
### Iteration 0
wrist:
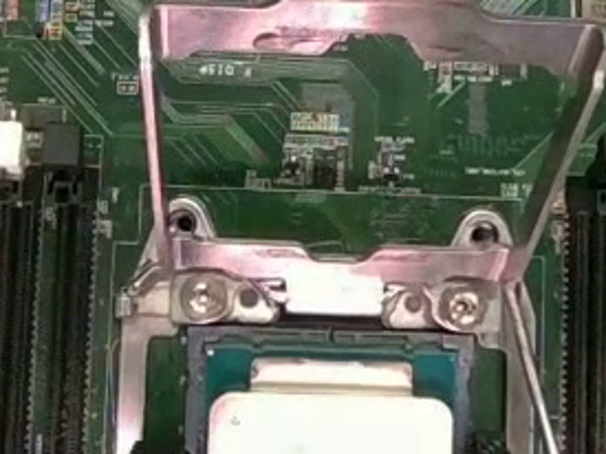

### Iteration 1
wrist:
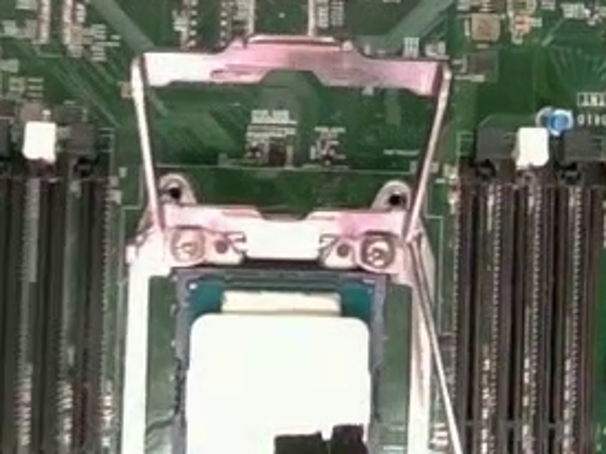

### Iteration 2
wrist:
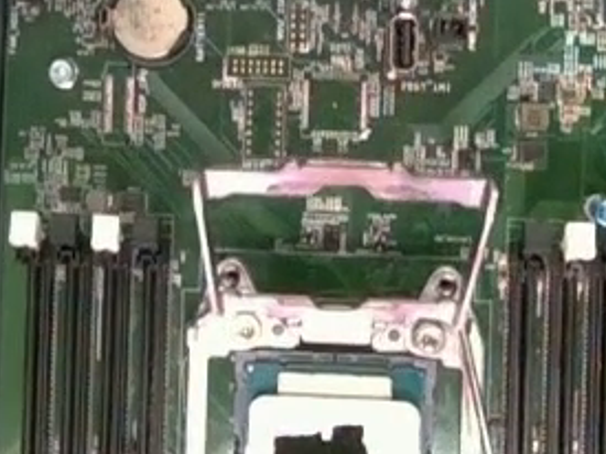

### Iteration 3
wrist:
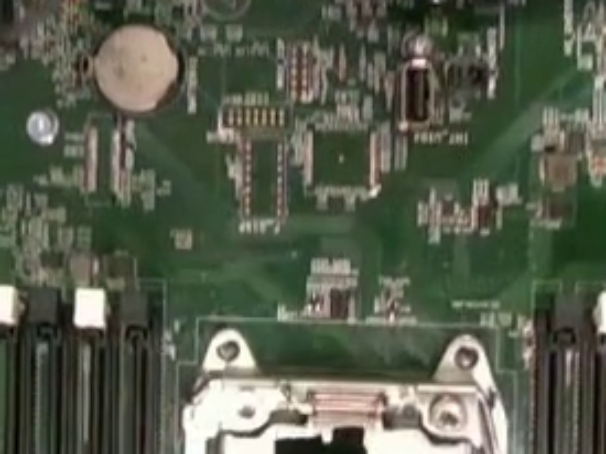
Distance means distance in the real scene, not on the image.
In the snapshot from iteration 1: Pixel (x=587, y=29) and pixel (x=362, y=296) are 0.088 m apart.
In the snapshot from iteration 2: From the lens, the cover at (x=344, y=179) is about 0.227 m away.
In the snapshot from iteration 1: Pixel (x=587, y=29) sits 0.219 m from the camera.
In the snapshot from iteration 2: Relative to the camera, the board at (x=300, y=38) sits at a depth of 0.225 m.
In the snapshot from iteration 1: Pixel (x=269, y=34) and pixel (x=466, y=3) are 0.050 m apart.
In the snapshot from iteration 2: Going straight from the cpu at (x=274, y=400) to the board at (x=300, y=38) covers 0.092 m.
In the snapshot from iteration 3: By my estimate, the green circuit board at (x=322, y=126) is 0.207 m from the camera.
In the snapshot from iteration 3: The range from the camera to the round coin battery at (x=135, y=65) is 0.201 m.
